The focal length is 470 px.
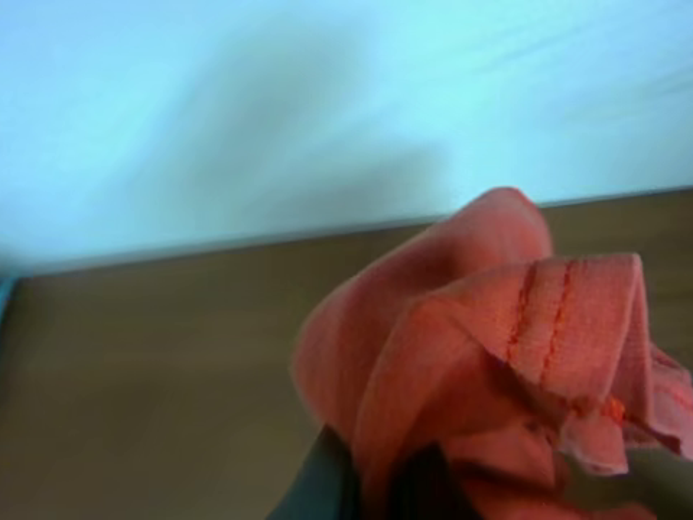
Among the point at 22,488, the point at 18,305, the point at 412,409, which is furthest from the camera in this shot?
the point at 18,305

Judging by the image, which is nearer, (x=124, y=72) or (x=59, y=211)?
(x=124, y=72)

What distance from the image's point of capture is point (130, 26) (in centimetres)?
30.7

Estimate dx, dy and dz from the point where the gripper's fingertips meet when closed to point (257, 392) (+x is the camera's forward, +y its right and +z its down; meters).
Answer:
(0.374, -0.093, 0.096)

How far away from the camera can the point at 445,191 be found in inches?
17.54

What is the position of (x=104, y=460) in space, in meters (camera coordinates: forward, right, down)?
(0.492, -0.246, 0.204)

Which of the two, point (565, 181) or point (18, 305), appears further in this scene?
point (18, 305)

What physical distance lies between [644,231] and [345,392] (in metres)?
0.42

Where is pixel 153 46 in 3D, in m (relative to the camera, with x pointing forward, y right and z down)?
(0.320, -0.129, -0.143)

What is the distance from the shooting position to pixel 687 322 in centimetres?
36.7

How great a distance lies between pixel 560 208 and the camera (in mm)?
445

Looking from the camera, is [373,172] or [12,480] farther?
[12,480]

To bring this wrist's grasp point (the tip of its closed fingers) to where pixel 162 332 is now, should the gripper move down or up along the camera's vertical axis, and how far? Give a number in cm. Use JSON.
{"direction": "down", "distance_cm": 4.7}

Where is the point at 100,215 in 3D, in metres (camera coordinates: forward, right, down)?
(0.518, -0.263, -0.047)

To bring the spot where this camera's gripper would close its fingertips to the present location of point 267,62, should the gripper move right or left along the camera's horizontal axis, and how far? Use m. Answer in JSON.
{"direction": "left", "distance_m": 0.060}

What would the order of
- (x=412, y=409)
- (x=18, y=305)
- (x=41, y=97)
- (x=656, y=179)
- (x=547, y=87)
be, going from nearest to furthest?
(x=412, y=409)
(x=547, y=87)
(x=41, y=97)
(x=656, y=179)
(x=18, y=305)

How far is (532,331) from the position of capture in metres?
0.08

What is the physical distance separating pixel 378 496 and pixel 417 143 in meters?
0.35

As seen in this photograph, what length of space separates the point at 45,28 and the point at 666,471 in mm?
530

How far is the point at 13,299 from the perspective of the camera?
640mm

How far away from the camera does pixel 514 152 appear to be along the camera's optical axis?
1.280 ft

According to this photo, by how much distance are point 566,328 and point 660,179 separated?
0.42 m

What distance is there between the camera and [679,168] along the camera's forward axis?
0.39 metres

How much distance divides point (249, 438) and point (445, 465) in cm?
42.3

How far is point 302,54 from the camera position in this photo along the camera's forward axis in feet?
1.04

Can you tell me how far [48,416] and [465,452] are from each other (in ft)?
1.93

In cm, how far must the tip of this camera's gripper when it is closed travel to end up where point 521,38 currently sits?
28.9
